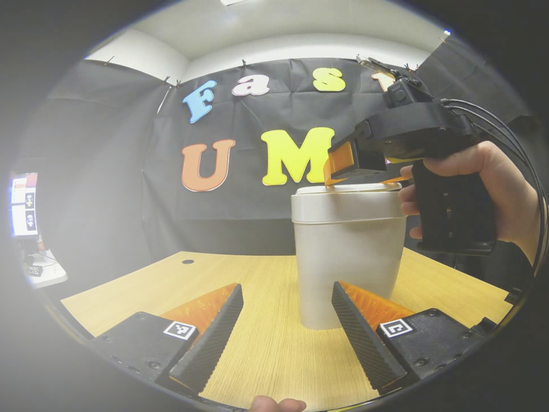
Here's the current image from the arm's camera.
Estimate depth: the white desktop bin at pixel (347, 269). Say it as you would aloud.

Nine inches.

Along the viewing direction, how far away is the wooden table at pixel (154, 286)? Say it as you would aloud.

Sixteen inches.

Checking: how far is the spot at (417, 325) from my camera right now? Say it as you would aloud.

Two inches.

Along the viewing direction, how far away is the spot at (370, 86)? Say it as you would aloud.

Twenty-seven inches.

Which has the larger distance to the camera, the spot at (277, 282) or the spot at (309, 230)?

The spot at (277, 282).

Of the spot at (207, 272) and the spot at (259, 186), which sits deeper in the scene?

The spot at (259, 186).

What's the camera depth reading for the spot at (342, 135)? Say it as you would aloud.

Twenty-eight inches.

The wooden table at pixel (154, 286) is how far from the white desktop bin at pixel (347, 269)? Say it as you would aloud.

Twenty inches.

